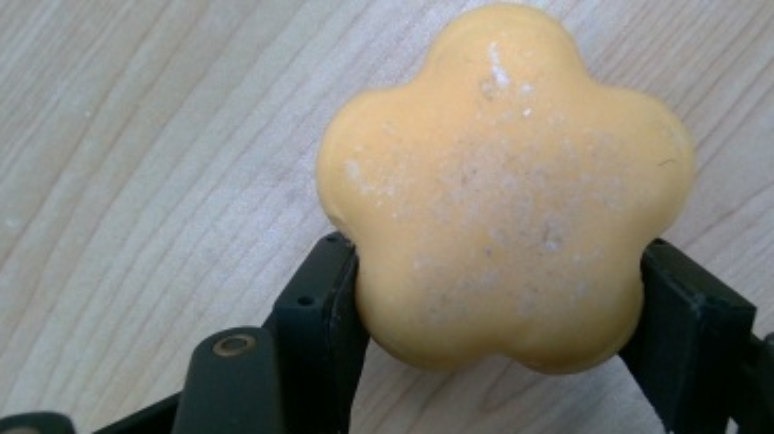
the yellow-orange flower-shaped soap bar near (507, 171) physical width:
6 cm.
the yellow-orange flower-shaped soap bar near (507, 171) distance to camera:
7 cm.
